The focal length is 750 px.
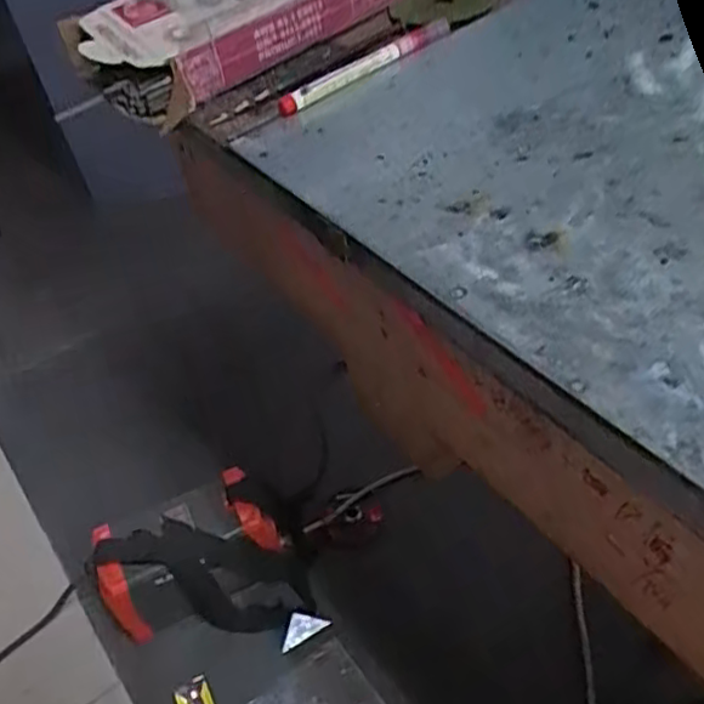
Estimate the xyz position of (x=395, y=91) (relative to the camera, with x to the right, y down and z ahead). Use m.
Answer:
(0.027, -0.162, 0.466)

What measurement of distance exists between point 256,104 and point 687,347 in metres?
0.315

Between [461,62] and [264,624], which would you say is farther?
[264,624]

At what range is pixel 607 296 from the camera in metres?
0.318

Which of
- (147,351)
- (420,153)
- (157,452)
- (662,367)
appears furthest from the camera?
(157,452)

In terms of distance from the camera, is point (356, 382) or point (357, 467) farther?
point (357, 467)

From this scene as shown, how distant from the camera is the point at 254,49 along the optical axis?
1.669 feet

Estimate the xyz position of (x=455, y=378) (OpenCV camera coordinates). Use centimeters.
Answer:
(5.1, 1.3, 36.3)

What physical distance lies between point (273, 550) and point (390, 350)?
0.598 meters

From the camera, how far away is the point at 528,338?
12.09 inches

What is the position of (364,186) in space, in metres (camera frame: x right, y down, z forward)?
(0.007, -0.089, 0.401)

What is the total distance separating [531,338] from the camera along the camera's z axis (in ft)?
1.006

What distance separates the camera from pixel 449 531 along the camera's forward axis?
0.957m

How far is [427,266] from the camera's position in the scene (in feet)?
1.135

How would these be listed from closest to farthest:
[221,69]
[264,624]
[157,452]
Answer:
[221,69] → [264,624] → [157,452]

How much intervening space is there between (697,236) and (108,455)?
1532 mm

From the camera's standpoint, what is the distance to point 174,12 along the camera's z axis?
506mm

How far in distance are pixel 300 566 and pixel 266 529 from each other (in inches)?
3.81

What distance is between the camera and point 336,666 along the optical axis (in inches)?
35.27

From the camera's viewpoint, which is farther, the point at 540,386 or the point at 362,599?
the point at 362,599

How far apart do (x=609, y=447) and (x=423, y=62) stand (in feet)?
1.026

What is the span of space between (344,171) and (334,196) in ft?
0.111

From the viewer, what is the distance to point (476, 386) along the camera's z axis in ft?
1.142
